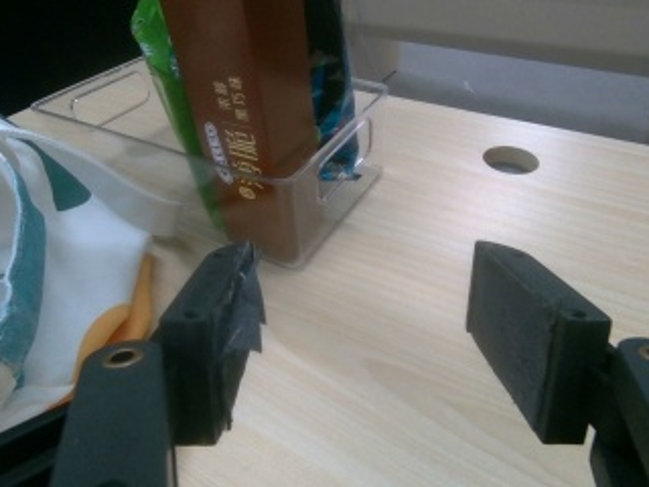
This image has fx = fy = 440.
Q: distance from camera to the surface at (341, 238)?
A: 339 mm
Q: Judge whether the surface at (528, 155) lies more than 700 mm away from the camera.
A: No
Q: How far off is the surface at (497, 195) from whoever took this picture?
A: 372 mm
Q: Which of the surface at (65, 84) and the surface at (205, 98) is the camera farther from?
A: The surface at (65, 84)
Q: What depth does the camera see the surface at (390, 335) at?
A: 270 mm
